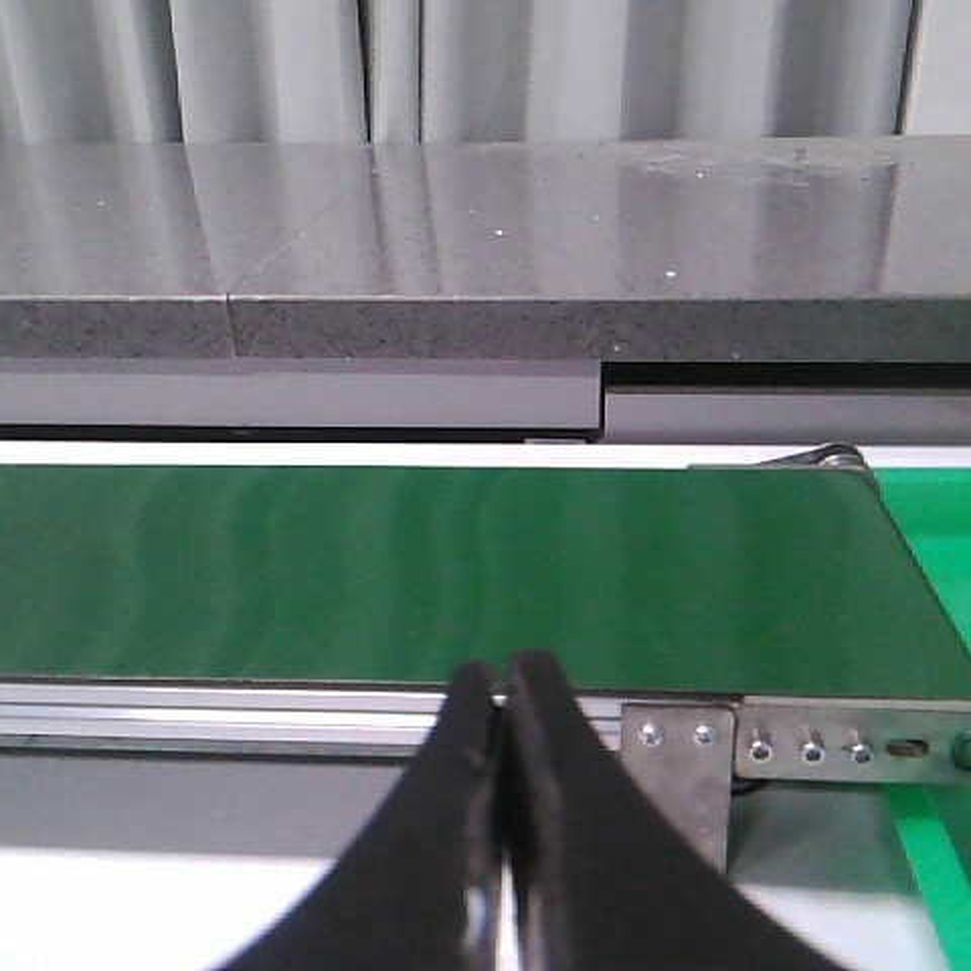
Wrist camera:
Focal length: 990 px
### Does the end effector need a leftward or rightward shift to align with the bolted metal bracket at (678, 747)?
right

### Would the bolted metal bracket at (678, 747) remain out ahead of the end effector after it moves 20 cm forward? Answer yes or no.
No.

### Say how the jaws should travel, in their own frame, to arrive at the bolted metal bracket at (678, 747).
5.0 cm right, then 11.2 cm down, then 15.0 cm forward.

